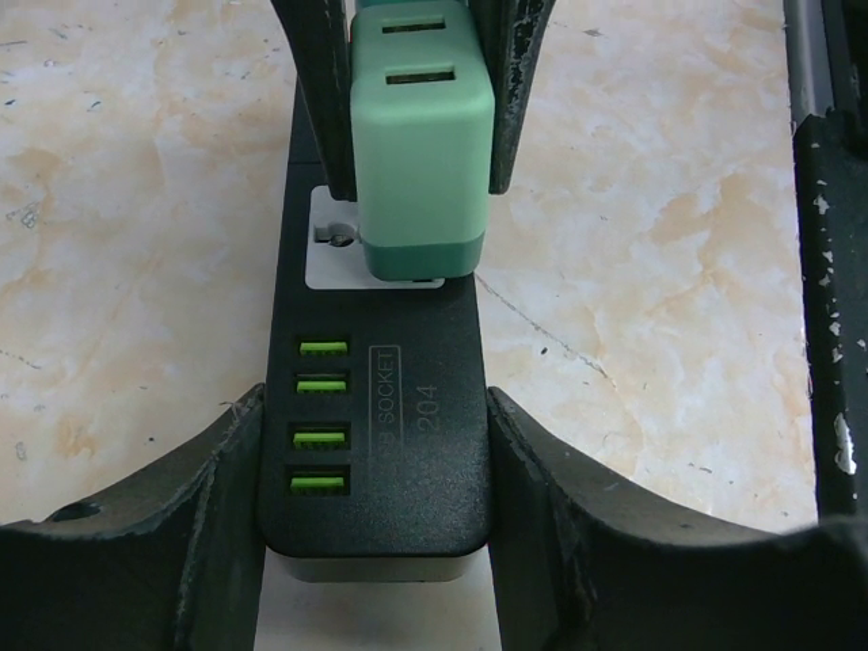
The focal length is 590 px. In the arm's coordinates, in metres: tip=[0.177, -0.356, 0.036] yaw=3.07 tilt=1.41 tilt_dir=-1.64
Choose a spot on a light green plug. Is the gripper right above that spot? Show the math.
Light green plug: pixel (422, 87)
Where the gripper would land: (378, 401)
Gap right in the image: about 0.009 m
Gap up in the image: about 0.028 m
Image right, in the arm's axes = (cos(yaw), sin(yaw)) = (cos(3.07), sin(3.07)) = (-0.997, 0.072)
Image up, in the arm's axes = (-sin(yaw), cos(yaw)) = (-0.072, -0.997)
Move = gap right * image right + gap up * image up = 0.009 * (-0.997, 0.072) + 0.028 * (-0.072, -0.997) = (-0.011, -0.027) m
Goal = tip + move = (0.177, -0.356) + (-0.011, -0.027) = (0.166, -0.383) m
Length of the move = sqrt((-0.011)^2 + (-0.027)^2) = 0.029 m
Lined up (within 0.02 m)? 0.029 >= 0.02, so no
